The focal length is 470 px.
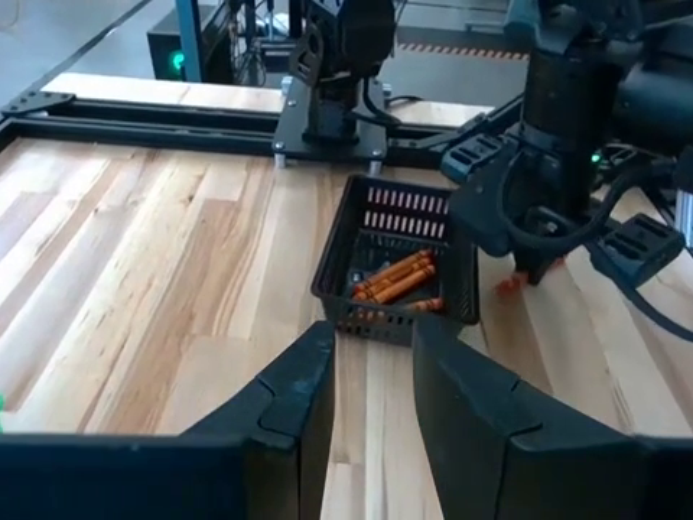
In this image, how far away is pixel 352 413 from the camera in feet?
1.010

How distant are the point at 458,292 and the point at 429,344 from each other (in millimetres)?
270

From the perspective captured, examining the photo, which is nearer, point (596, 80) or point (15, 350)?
point (596, 80)

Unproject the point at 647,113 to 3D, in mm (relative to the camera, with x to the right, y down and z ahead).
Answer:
(157, -77, 247)

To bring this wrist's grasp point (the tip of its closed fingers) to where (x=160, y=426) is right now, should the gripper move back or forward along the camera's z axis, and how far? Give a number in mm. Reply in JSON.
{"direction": "forward", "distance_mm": 181}

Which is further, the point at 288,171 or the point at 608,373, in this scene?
the point at 288,171

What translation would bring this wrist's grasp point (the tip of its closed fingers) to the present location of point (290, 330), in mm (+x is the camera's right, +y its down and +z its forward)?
(-50, 33, 246)

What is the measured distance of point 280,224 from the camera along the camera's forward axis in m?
0.449

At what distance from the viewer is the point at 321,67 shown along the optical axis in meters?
0.460

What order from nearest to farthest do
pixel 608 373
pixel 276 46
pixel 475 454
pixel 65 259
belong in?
1. pixel 475 454
2. pixel 608 373
3. pixel 65 259
4. pixel 276 46

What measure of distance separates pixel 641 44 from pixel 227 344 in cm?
31.3

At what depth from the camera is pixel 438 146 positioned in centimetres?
52.2

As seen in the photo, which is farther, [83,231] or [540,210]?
[83,231]

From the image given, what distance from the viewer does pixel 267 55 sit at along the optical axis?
2358mm

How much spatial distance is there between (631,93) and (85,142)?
53.6 cm

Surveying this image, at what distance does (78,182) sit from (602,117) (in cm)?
47.1

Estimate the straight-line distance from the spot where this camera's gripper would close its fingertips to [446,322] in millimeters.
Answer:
212

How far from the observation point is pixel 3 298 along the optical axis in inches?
14.02

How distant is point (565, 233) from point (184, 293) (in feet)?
0.945

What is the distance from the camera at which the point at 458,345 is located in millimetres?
90

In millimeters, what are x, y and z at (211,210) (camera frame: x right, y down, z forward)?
(-133, -49, 456)

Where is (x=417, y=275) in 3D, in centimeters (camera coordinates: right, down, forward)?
(5.9, 1.3, 39.2)

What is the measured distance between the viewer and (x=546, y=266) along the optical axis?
1.282ft

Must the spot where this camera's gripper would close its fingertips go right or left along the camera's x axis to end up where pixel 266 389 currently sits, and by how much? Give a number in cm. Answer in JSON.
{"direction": "left", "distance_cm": 2.0}

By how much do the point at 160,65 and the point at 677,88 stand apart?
2.029 m

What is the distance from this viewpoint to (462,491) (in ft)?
0.246

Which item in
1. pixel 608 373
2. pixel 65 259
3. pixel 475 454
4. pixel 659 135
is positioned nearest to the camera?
pixel 475 454
